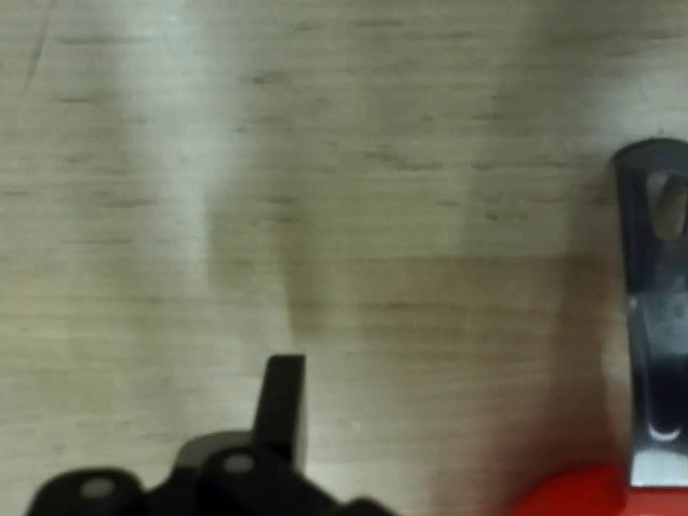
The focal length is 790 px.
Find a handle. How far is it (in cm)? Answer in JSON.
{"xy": [666, 255], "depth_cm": 15.9}
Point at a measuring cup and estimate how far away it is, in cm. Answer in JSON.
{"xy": [613, 515], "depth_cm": 16.0}
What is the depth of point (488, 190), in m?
0.167
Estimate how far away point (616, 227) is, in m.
0.171
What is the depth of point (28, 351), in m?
0.179
